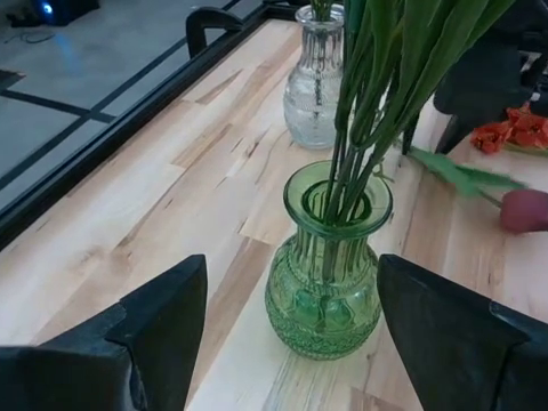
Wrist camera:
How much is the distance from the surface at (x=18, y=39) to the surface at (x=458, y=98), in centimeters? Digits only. 337.0
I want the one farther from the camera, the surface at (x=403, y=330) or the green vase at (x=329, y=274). green vase at (x=329, y=274)
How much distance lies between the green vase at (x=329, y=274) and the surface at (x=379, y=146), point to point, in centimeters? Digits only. 8.8
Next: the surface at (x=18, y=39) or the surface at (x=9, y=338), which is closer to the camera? surface at (x=9, y=338)
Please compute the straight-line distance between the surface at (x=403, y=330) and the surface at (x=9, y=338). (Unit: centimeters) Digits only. 30.3
